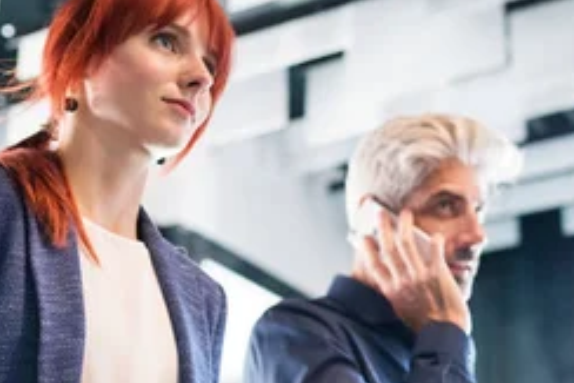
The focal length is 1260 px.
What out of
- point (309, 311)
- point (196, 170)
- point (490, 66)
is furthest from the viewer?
point (196, 170)

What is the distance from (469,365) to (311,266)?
3.54 metres

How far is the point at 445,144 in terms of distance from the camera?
6.01ft

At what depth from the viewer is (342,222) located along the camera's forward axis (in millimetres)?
5417

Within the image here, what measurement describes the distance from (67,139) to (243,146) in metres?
3.43

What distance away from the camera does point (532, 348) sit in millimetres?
5189

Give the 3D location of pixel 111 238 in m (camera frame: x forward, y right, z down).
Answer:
(1.16, -0.16, 0.04)

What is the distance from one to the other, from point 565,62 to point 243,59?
974mm

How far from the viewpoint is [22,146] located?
3.99 feet

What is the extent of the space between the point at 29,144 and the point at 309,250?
152 inches

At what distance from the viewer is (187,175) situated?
429 cm

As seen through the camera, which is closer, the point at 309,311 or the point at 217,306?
the point at 217,306

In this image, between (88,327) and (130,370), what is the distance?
0.05 m

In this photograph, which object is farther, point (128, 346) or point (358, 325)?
point (358, 325)

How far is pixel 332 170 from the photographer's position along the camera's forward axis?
5.27m

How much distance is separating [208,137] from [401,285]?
2455mm

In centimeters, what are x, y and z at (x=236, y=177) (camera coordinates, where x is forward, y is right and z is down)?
(460, -18, -5)

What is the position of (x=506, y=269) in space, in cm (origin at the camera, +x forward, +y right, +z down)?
(536, 94, 33)

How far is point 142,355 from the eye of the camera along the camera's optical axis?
42.9 inches

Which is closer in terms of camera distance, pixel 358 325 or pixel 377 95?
pixel 358 325

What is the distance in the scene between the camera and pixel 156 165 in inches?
52.8

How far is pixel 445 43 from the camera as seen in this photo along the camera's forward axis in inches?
144

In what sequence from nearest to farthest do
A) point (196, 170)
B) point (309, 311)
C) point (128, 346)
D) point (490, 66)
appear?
point (128, 346) < point (309, 311) < point (490, 66) < point (196, 170)
